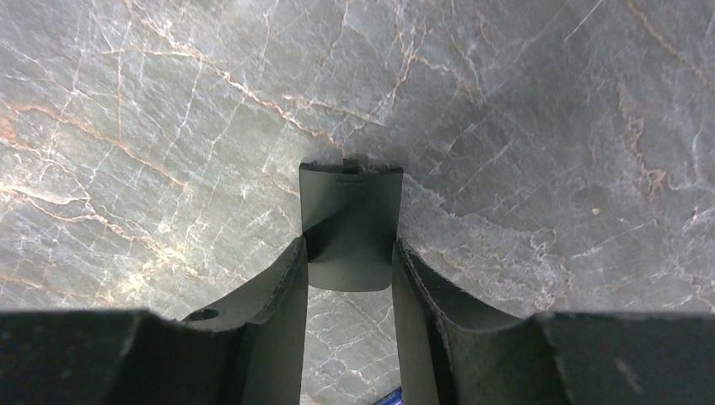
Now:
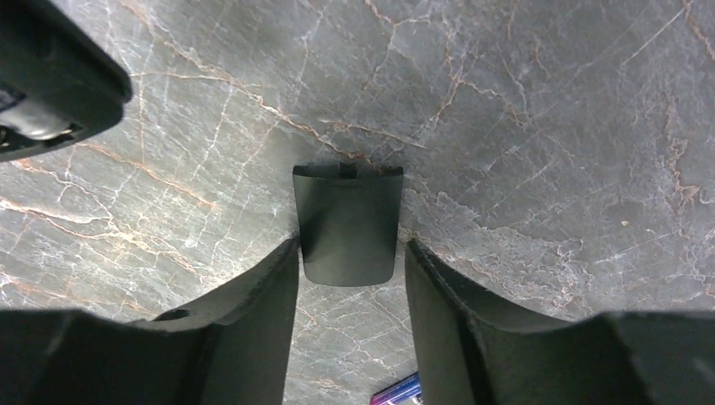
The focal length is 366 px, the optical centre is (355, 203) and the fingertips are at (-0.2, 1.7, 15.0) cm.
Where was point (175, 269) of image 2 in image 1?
[148, 257]
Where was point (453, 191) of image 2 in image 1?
[416, 172]
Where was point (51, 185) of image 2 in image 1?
[34, 163]
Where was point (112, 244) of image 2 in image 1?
[88, 227]
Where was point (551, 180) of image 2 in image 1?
[514, 162]
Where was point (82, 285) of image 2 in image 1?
[57, 274]
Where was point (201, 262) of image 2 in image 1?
[174, 250]
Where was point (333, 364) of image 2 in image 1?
[309, 376]
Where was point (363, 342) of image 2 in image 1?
[339, 348]
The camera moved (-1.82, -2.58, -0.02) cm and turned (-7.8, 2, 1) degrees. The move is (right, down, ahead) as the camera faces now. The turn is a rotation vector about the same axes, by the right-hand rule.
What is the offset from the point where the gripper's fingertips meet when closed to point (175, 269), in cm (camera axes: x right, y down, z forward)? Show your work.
Match in image 1: (148, 257)
Lens distortion: small
Without the rotation = (148, 257) rotated by (7.8, -2, -1) degrees = (134, 211)
Parallax in y = 211 - 269 = -58 px
Pixels from centre = 211 - 203 = 8 px
Depth = (focal length * move down - pixels from centre * move ahead) / parallax = (366 * (-2.58) - 8 * (-0.02)) / (-58) = (-944.28 - (-0.16)) / (-58) = -944.12 / (-58) = 16.3 cm
Right of the camera = (x - centre x) * depth / focal length = (175 - 355) * 16.3 / 366 = -8.0 cm
Down from the camera = (y - centre y) * depth / focal length = (269 - 203) * 16.3 / 366 = 2.9 cm
Offset = (right, down, depth) - fingertips = (-8.0, 2.9, 16.3) - (-0.2, 1.7, 15.0) = (-7.8, 1.2, 1.3) cm
Between the fingers? no
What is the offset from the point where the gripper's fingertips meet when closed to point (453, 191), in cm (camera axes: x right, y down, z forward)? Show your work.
Match in image 1: (416, 172)
Lens distortion: small
Without the rotation = (416, 172) rotated by (7.8, -2, -1) degrees = (403, 120)
Parallax in y = 120 - 191 = -71 px
Pixels from centre = 120 - 203 = -83 px
Depth = (focal length * move down - pixels from centre * move ahead) / parallax = (366 * (-2.58) - (-83) * (-0.02)) / (-71) = (-944.28 - 1.66) / (-71) = -945.94 / (-71) = 13.3 cm
Right of the camera = (x - centre x) * depth / focal length = (453 - 355) * 13.3 / 366 = 3.6 cm
Down from the camera = (y - centre y) * depth / focal length = (191 - 203) * 13.3 / 366 = -0.4 cm
Offset = (right, down, depth) - fingertips = (3.6, -0.4, 13.3) - (-0.2, 1.7, 15.0) = (3.8, -2.1, -1.7) cm
Between the fingers? no
